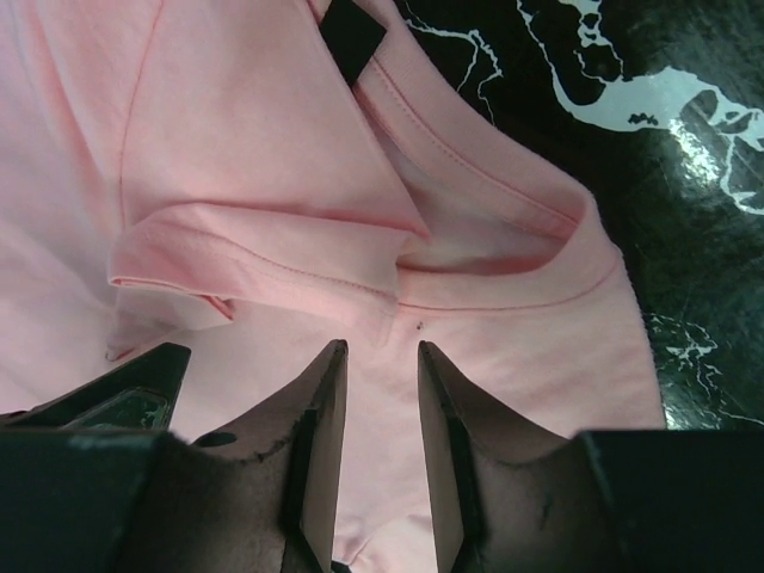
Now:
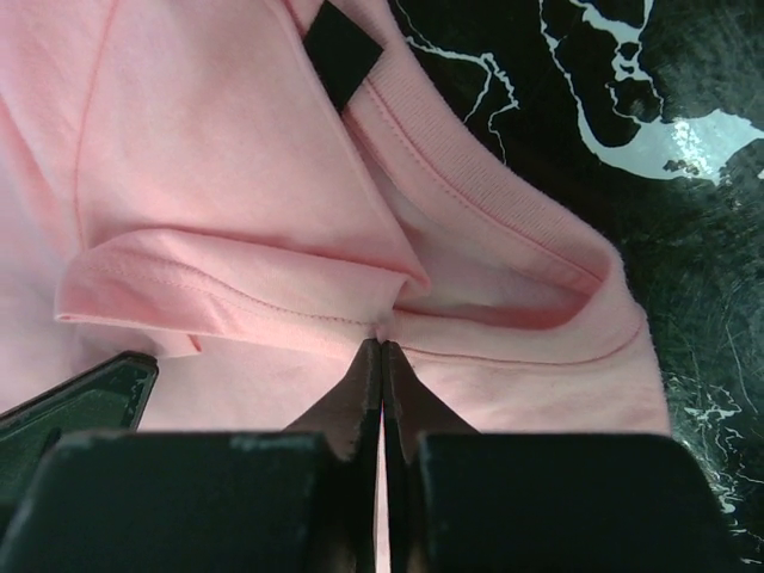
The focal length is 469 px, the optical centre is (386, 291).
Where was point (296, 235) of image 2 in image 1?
[315, 201]
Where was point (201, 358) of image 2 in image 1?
[229, 327]
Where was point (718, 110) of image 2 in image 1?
[668, 67]
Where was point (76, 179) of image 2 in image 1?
[122, 161]
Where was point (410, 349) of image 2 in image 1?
[417, 306]
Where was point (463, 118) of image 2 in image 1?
[456, 87]
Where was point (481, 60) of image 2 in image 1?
[469, 36]
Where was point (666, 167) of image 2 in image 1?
[630, 120]
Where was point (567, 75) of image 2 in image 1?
[541, 45]
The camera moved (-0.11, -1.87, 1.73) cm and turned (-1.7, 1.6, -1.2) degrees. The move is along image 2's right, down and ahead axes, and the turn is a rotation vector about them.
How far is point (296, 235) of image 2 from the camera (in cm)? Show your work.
In image 1: (315, 201)
Lens distortion: small
Without the rotation = (315, 201) rotated by (1.7, -1.6, 1.2) degrees = (303, 184)
Disparity in y = 184 - 235 = -51 px
Pixels from centre = 184 - 291 = -107 px
Depth = (focal length · move down - pixels from centre · move ahead) / disparity = (469 · (-1.87) - (-107) · 1.73) / (-51) = (-877.03 - (-185.11)) / (-51) = -691.92 / (-51) = 13.6 cm
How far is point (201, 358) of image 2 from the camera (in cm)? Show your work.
In image 1: (229, 327)
Lens distortion: small
Without the rotation = (229, 327) rotated by (1.7, -1.6, 1.2) degrees = (214, 310)
Disparity in y = 310 - 358 = -48 px
Pixels from centre = 310 - 291 = 19 px
Depth = (focal length · move down - pixels from centre · move ahead) / disparity = (469 · (-1.87) - 19 · 1.73) / (-48) = (-877.03 - 32.87) / (-48) = -909.9 / (-48) = 19.0 cm
